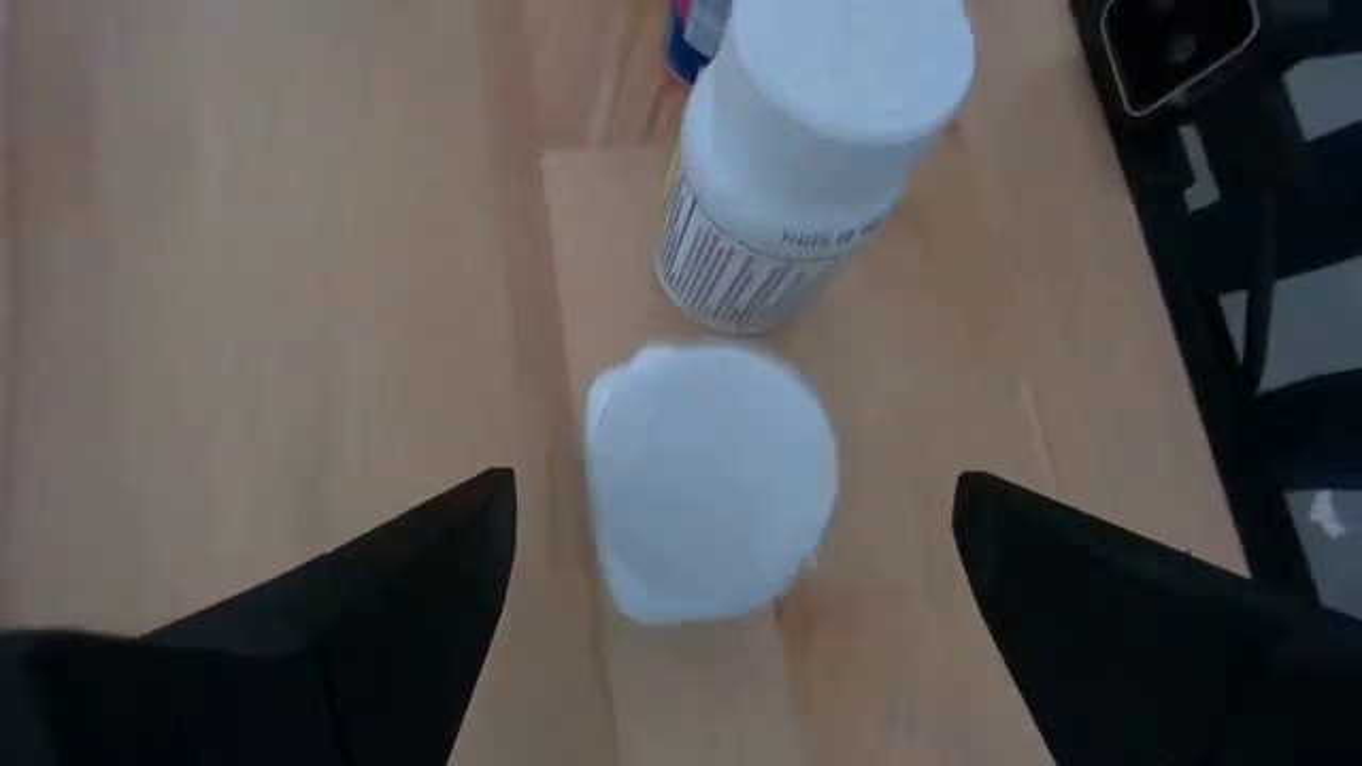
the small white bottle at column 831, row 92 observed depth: 4.6 inches
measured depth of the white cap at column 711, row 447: 4.4 inches
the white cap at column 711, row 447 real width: 1.6 inches
